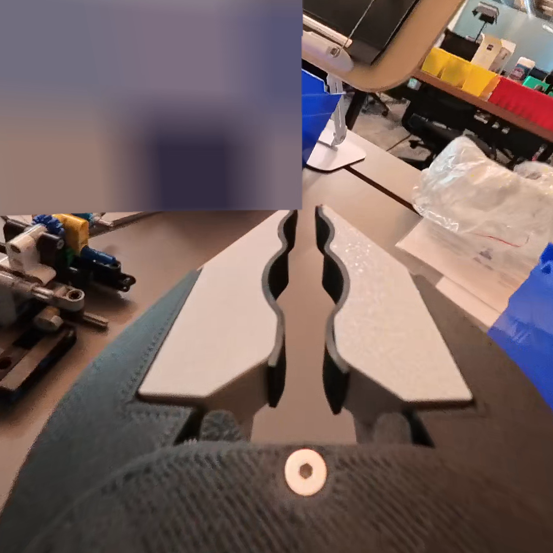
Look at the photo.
A string stretched from pixel <550, 246> to the assembly located at <29, 266> would measure 309 mm.
A string stretched from pixel <346, 359> to pixel <178, 325> would measure 39 mm.
A string stretched from pixel <415, 529> to pixel <403, 284> would measure 54 mm.
A string stretched from pixel <378, 274> to pixel <218, 523> would measure 65 mm.
